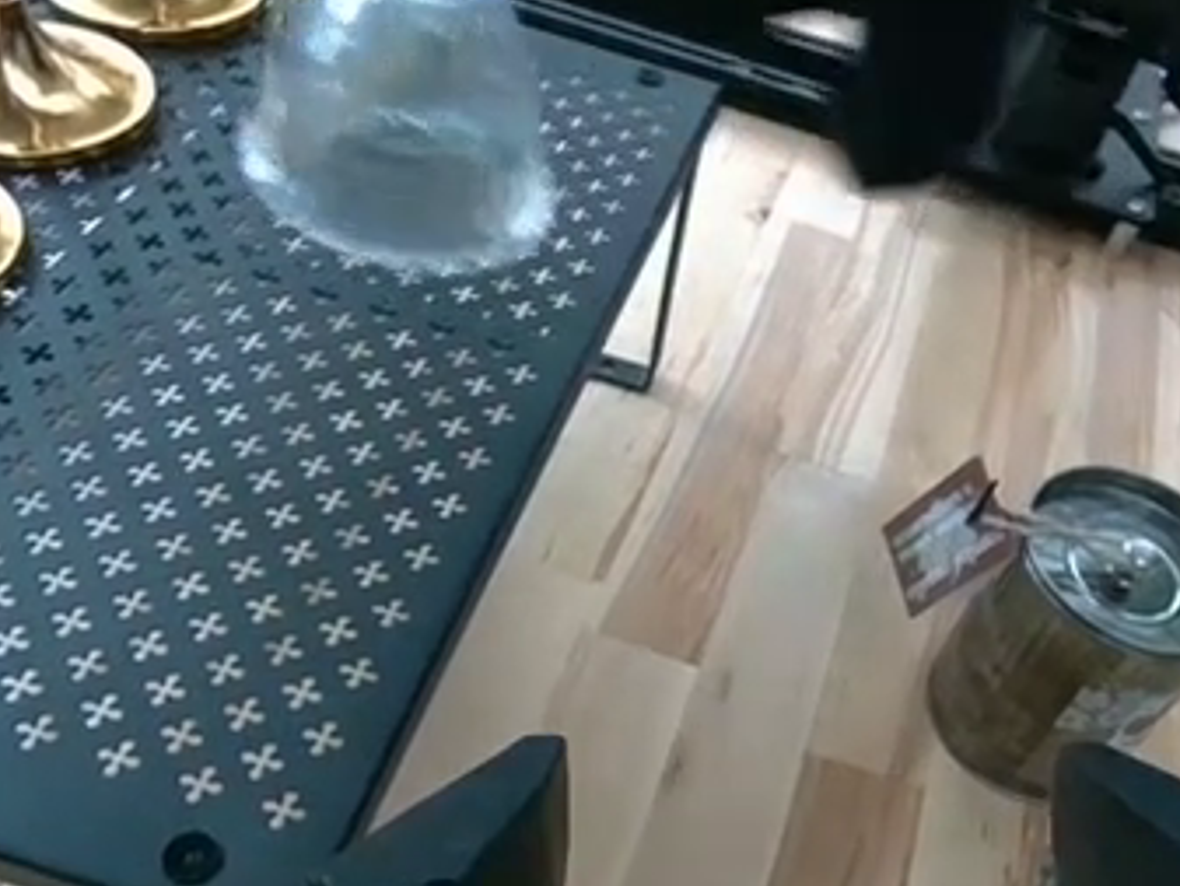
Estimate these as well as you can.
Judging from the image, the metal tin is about 0.114 m long.
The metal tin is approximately 0.067 m in width.
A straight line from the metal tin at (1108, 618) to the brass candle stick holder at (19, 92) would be 0.336 m long.
